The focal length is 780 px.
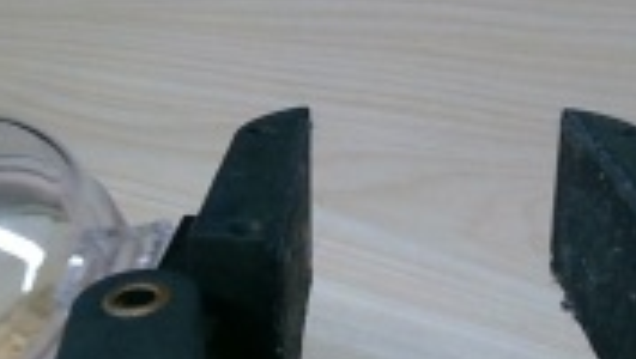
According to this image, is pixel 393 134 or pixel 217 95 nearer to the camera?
pixel 393 134

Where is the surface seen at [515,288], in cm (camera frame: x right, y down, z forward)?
(6.2, 3.4, 24.2)

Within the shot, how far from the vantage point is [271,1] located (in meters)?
0.39

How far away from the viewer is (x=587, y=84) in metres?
0.30

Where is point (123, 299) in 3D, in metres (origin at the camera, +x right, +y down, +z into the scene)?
(-0.017, 0.011, 0.073)

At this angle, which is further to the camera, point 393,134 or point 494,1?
point 494,1

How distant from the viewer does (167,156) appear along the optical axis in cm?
32.4

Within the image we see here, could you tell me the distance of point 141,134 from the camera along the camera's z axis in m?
0.34

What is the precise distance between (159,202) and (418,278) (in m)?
0.11

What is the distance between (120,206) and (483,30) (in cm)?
16.9

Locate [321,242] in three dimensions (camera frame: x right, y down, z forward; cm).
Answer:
(0.2, 2.1, 27.3)

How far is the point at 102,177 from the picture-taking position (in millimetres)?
324

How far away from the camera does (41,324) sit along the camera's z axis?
14.1 cm

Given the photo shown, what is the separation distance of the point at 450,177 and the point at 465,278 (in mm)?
45

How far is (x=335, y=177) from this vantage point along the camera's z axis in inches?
11.54

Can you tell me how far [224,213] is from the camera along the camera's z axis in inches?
3.06

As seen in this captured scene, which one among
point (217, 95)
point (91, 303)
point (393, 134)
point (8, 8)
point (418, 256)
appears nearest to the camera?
point (91, 303)

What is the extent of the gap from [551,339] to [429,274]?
44 mm

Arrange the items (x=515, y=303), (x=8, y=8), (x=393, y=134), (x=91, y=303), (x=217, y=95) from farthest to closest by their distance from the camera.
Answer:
(x=8, y=8) > (x=217, y=95) > (x=393, y=134) > (x=515, y=303) > (x=91, y=303)

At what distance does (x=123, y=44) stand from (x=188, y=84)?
0.06m

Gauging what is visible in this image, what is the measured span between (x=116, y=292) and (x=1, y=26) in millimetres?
400

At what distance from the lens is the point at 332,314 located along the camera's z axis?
0.826 feet

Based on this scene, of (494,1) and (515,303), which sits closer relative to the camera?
(515,303)
